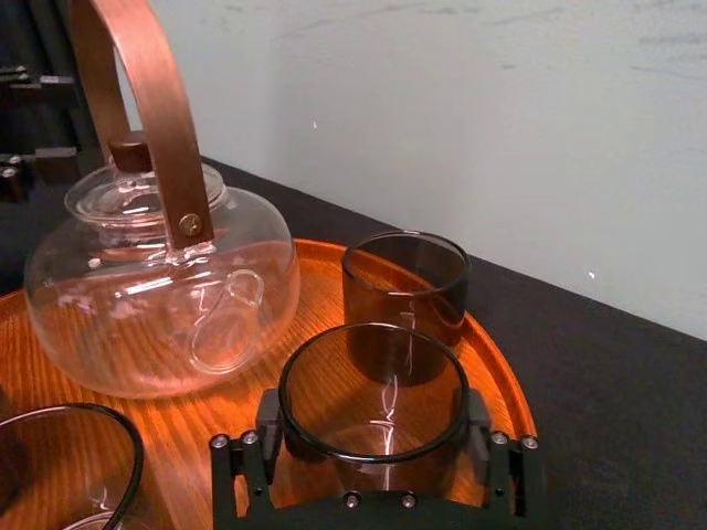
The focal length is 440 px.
depth from camera for the tray at (x=493, y=371)
A: 228mm B: 143mm C: 56mm D: 90mm
Answer: A
Give me the depth of the surface at (x=580, y=212).
A: 800mm B: 486mm C: 179mm D: 295mm
Answer: D
Does the surface at (x=639, y=403) lie beyond 400mm of the camera?
A: Yes B: No
Answer: B
